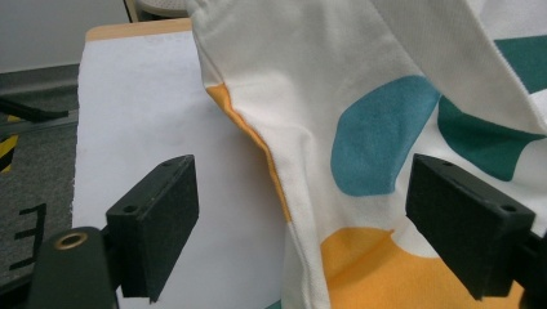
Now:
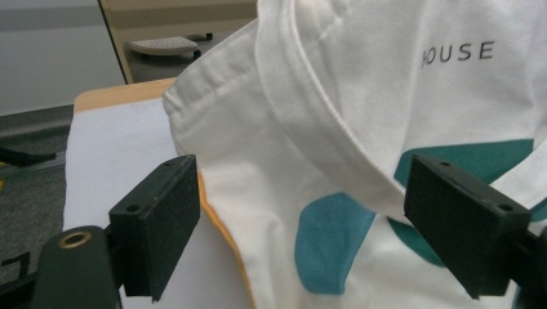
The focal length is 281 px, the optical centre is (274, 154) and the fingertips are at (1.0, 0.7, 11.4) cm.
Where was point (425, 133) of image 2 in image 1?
[496, 21]
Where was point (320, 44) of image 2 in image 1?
out of view
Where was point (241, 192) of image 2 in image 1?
[270, 103]
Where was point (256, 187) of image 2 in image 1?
[285, 98]
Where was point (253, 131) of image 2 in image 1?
[286, 33]
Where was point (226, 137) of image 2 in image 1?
[255, 39]
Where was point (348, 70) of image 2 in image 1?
out of view
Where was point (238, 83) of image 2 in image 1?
out of view
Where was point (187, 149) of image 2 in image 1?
[211, 54]
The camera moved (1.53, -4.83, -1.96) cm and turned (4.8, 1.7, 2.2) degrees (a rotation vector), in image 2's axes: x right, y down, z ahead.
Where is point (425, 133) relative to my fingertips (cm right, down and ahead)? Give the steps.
Same point in image 1: (496, 21)
Lens distortion: small
With the camera's turn undone = (496, 21) rotated by (-4.8, -1.7, -2.2) degrees = (471, 44)
Parallax in y = 44 - 133 = -89 px
Pixels from centre = 44 - 154 = -110 px
Depth = (focal length · move down - pixels from centre · move ahead) / parallax = (281 · (-4.83) - (-110) · (-1.96)) / (-89) = (-1357.23 - 215.6) / (-89) = -1572.83 / (-89) = 17.7 cm
Right of the camera = (x - centre x) · depth / focal length = (425 - 274) · 17.7 / 281 = 9.5 cm
Down from the camera = (y - centre y) · depth / focal length = (133 - 154) · 17.7 / 281 = -1.3 cm
From the fingertips = (right, down, depth) - fingertips = (9.5, -1.3, 17.7) - (1.0, 0.7, 11.4) = (8.5, -2.0, 6.3) cm
Would closing now pinch that exact spot? no
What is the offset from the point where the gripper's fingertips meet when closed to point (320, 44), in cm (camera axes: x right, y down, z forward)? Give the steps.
Same point in image 1: out of view, so can't triangulate
Depth ≈ 17.3 cm
Right of the camera = (x - centre x) · depth / focal length = (320 - 274) · 17.3 / 281 = 2.8 cm
Down from the camera = (y - centre y) · depth / focal length = (44 - 154) · 17.3 / 281 = -6.8 cm
From the fingertips = (right, down, depth) - fingertips = (2.8, -6.8, 17.3) - (1.0, 0.7, 11.4) = (1.8, -7.5, 5.9) cm
Would closing now pinch that exact spot? no
